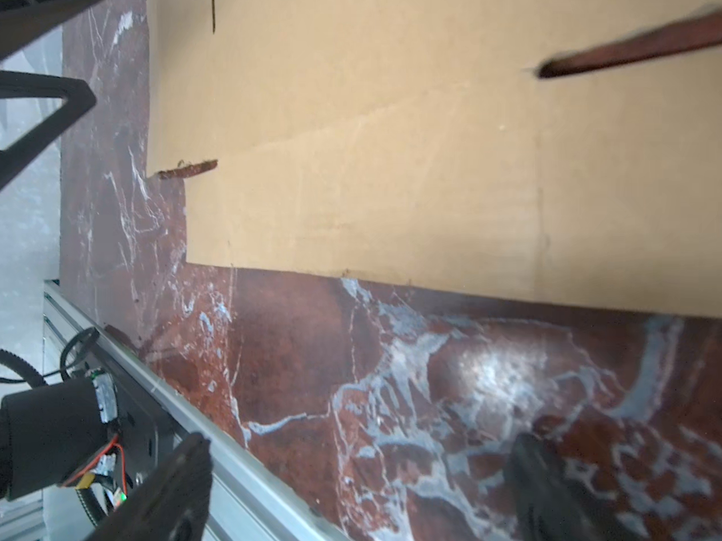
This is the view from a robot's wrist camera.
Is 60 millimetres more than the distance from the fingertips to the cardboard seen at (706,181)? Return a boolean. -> false
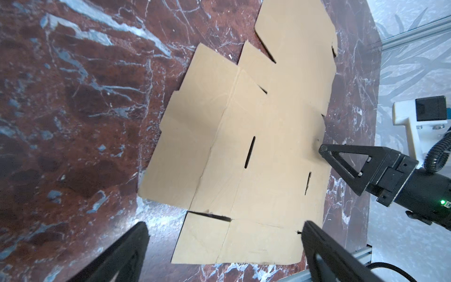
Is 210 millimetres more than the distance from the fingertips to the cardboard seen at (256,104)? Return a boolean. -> true
